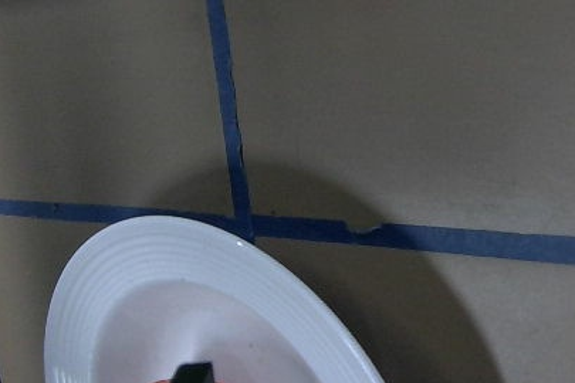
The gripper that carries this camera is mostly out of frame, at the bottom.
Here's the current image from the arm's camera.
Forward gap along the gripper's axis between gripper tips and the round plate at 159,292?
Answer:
0.132m
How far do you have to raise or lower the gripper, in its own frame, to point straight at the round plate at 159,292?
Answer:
0.024m down
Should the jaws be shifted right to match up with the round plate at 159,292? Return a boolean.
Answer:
false
